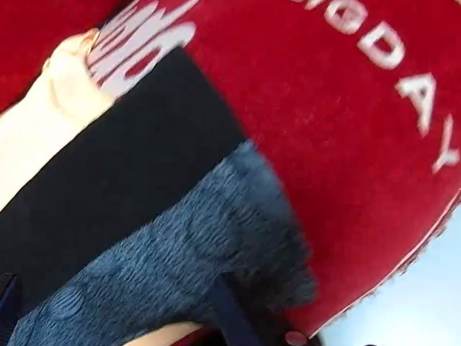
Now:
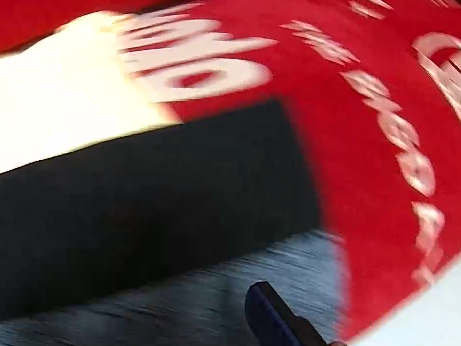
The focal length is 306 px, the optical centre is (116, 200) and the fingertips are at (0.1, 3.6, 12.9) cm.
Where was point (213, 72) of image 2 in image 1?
[154, 51]
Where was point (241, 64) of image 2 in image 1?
[175, 31]
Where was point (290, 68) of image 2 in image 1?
[213, 13]
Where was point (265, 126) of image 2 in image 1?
[175, 77]
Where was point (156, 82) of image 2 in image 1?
[114, 81]
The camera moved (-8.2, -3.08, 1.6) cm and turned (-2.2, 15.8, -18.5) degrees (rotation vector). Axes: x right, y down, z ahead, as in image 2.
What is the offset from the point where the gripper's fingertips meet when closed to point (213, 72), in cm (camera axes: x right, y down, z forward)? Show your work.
In image 1: (154, 51)
Lens distortion: noticeable, but triangulation still works here
With the camera's turn undone = (154, 51) rotated by (2.2, -15.8, 18.5) degrees = (118, 45)
Shift in x = 118 - 213 = -95 px
Pixels from centre = 118 - 116 = 2 px
Depth = (focal length * move right - pixels from centre * move ahead) / shift = (306 * (-8.2) - 2 * 1.6) / (-95) = (-2509.2 - 3.2) / (-95) = -2512.4 / (-95) = 26.4 cm
Right of the camera: about 9.3 cm
Down from the camera: about -12.2 cm
Offset = (right, down, depth) - fingertips = (9.3, -12.2, 26.4) - (0.1, 3.6, 12.9) = (9.2, -15.8, 13.5) cm
Between the fingers? no
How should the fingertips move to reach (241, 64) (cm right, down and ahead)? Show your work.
In image 1: (175, 31)
Lens distortion: noticeable, but triangulation still works here
With the camera's turn undone = (175, 31) rotated by (2.2, -15.8, 18.5) degrees = (143, 36)
Shift in x = 143 - 241 = -98 px
Pixels from centre = 143 - 116 = 27 px
Depth = (focal length * move right - pixels from centre * move ahead) / shift = (306 * (-8.2) - 27 * 1.6) / (-98) = (-2509.2 - 43.2) / (-98) = -2552.4 / (-98) = 26.0 cm
Right of the camera: about 12.3 cm
Down from the camera: about -13.3 cm
Offset = (right, down, depth) - fingertips = (12.3, -13.3, 26.0) - (0.1, 3.6, 12.9) = (12.2, -16.9, 13.1) cm
Between the fingers? no
